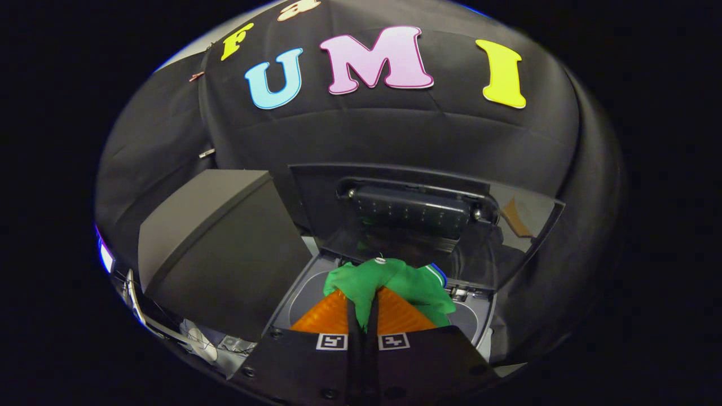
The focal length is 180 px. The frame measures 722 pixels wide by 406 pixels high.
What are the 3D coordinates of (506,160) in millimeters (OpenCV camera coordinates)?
(527, -202, 504)

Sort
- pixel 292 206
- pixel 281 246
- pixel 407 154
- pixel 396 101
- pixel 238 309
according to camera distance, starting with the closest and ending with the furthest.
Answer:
pixel 238 309
pixel 281 246
pixel 396 101
pixel 407 154
pixel 292 206

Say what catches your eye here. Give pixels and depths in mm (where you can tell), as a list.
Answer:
- dark grey boxy panel [214, 248]: 184 mm
- crumpled green cloth garment [395, 282]
- grey top-loading washing machine [479, 324]: 222 mm

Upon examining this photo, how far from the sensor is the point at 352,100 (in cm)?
53.0

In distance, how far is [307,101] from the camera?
1.845 feet

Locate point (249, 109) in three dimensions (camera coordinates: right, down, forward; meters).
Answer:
(-0.565, -0.543, 0.611)

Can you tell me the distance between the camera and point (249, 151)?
0.810m

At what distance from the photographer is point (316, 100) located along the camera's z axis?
0.555 metres

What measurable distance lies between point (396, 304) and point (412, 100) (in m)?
0.619

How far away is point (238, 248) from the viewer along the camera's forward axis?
0.228 m

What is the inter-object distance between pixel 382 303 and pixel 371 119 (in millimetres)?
635

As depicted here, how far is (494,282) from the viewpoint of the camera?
24.8 cm

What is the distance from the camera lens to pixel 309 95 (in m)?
0.539

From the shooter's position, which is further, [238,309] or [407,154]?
[407,154]

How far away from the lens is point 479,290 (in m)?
0.272

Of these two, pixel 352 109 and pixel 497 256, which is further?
pixel 352 109

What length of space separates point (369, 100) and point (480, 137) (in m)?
0.412

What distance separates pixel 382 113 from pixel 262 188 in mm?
492
